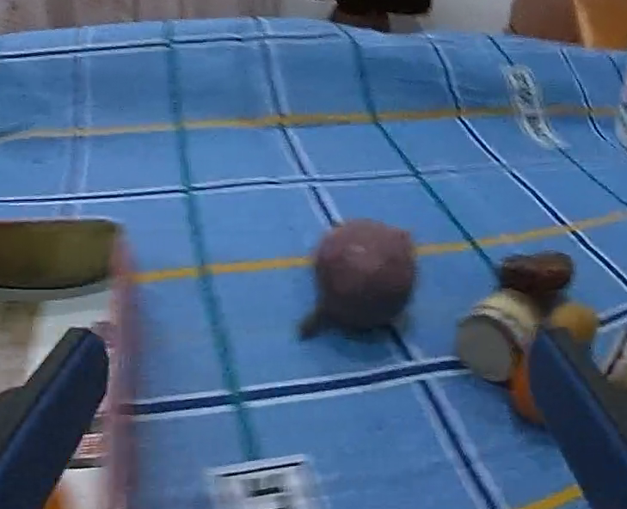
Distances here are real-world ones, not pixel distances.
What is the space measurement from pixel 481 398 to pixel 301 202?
16.3 cm

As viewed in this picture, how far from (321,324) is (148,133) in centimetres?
21.3

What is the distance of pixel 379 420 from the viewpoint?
0.676 feet

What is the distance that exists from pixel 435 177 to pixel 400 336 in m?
0.15

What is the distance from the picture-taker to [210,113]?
1.268ft

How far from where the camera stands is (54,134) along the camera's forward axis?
352 millimetres

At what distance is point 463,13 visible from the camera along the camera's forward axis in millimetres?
2274

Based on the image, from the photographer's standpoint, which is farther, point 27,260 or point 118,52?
point 118,52

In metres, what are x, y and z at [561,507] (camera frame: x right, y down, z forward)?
(0.095, 0.102, 0.173)

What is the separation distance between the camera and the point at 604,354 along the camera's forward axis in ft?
0.77

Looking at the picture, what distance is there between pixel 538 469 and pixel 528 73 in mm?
382

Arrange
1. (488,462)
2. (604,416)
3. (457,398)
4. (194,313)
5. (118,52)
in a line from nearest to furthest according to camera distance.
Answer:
(604,416)
(488,462)
(457,398)
(194,313)
(118,52)

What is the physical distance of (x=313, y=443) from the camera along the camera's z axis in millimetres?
196

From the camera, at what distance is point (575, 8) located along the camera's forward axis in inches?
46.47

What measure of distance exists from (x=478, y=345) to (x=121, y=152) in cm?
26.7

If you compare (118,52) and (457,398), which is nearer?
(457,398)

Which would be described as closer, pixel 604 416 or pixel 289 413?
pixel 604 416

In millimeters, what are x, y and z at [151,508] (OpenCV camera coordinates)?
(-57, 93, 167)

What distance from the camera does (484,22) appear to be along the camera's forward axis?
7.445ft

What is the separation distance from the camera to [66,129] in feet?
1.17

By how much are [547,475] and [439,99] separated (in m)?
0.33

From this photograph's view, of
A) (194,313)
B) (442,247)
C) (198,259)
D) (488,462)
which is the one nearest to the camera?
(488,462)

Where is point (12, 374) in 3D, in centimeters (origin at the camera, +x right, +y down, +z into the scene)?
(-13.1, 5.7, 20.1)
